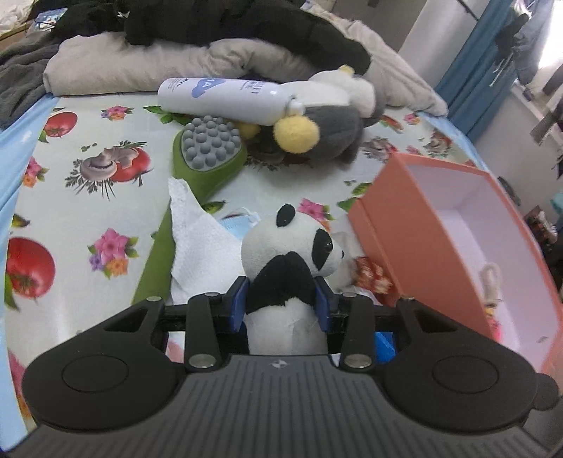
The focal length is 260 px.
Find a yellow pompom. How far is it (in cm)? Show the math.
Pixel: (296, 134)
Opposite edges: (273, 134), (319, 134)
Size in pixels = 319 - 273 = 46 px
Physical size ≈ 5.6 cm
Distance = focal length · physical size / size in pixels = 260 · 5.6 / 46 = 31.7 cm
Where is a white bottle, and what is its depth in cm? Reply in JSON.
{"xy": [257, 102], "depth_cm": 30.4}
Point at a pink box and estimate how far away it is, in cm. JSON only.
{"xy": [431, 220], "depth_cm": 23.8}
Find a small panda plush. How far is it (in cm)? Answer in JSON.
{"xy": [288, 248], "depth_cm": 14.2}
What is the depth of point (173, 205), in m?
0.245
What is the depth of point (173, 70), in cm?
40.3
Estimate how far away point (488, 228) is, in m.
0.407
